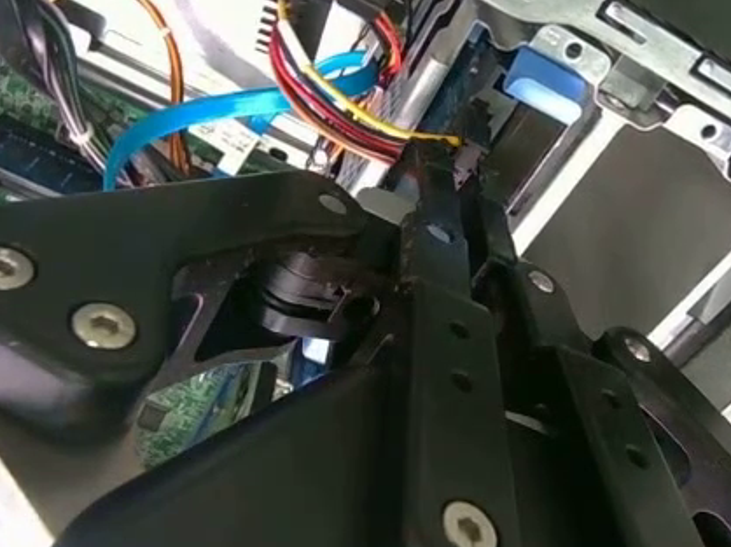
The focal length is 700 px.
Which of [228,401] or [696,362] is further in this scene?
[228,401]

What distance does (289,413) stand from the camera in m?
0.077

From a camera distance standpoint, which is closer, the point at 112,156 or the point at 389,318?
the point at 389,318

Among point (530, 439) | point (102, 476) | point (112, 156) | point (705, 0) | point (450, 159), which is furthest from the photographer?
point (112, 156)

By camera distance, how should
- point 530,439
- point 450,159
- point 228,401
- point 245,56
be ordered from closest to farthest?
point 530,439 < point 450,159 < point 245,56 < point 228,401

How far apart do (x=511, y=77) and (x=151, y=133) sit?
105mm

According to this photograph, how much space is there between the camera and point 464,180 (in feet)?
0.505

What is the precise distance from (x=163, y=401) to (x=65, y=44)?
0.238m

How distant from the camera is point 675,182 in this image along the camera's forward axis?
21.7 cm

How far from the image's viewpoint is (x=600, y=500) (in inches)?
3.06

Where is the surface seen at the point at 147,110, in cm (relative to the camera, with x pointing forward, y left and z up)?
(31.2, 9.8, 7.3)

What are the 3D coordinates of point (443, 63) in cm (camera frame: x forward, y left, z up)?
(15.1, -1.7, 4.7)

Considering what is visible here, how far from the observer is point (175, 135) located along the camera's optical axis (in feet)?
0.890

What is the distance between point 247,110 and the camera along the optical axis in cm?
20.2

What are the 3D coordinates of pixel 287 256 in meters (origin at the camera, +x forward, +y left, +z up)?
(0.104, 0.012, 0.003)

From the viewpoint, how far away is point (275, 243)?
0.327ft

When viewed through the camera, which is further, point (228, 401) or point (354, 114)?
point (228, 401)

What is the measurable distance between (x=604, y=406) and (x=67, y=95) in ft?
0.669

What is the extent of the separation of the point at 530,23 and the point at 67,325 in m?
0.108

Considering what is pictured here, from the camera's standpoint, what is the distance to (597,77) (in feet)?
0.455

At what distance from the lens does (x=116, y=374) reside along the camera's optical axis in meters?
0.068

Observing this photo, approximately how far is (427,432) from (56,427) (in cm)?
3.6

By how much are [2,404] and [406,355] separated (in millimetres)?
43
